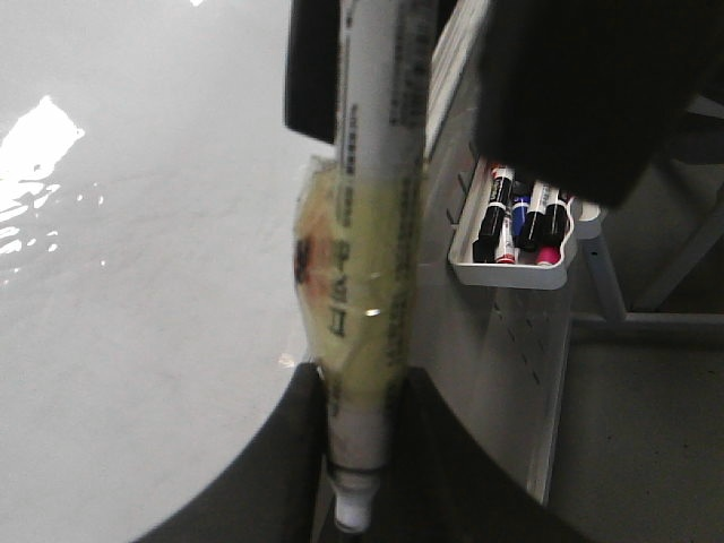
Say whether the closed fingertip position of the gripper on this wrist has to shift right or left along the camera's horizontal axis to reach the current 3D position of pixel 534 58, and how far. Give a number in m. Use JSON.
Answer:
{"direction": "right", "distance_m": 0.023}

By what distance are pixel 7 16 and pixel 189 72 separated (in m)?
0.076

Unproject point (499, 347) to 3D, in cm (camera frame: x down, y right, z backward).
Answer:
(9.2, 12.7, -52.0)

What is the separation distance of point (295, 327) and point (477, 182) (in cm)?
30.0

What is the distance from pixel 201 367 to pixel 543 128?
6.43 inches

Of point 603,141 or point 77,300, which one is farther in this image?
point 77,300

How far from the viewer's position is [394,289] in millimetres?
87

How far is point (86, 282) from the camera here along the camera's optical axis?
203 mm

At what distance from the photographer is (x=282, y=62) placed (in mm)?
286

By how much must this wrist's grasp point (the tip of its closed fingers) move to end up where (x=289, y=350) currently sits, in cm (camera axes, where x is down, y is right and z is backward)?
(0.7, -2.9, -10.4)

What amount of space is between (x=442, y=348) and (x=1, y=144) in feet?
0.987

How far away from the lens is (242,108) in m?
0.263

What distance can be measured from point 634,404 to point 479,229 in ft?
2.357

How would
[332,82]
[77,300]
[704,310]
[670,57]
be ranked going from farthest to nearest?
[704,310], [77,300], [332,82], [670,57]

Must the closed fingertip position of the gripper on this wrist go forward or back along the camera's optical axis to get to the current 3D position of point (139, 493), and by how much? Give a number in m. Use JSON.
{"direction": "forward", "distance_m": 0.065}

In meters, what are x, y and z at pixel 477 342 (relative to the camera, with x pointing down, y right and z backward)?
(0.079, 0.098, -0.474)

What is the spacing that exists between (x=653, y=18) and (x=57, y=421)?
19.4 cm

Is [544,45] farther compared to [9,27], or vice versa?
[9,27]

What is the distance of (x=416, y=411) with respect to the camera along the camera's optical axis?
0.303ft

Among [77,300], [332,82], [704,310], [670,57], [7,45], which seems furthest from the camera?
[704,310]

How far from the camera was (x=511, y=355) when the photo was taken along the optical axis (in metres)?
0.550

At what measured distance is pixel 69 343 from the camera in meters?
0.193

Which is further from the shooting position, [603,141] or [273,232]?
[273,232]

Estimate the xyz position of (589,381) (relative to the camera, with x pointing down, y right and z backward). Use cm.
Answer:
(24.6, 42.1, -104.0)

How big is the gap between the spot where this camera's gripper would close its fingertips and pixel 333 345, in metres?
0.031

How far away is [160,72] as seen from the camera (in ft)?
0.834

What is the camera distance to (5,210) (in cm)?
20.4
